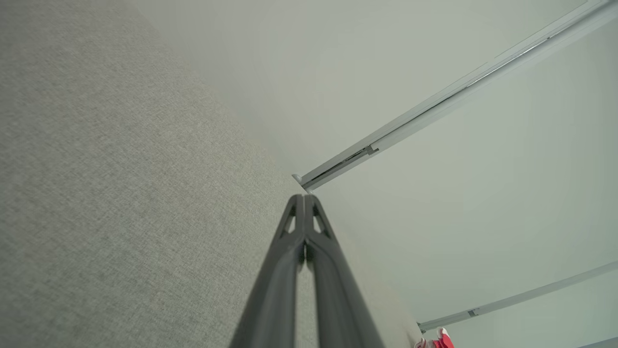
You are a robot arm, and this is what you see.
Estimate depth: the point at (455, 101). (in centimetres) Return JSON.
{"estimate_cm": 64.7}

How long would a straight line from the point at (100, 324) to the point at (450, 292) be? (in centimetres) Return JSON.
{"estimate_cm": 129.6}

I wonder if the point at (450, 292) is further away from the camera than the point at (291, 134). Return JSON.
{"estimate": true}

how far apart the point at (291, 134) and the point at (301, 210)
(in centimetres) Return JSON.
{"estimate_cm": 66.6}

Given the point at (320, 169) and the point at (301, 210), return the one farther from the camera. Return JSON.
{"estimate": "point at (320, 169)"}

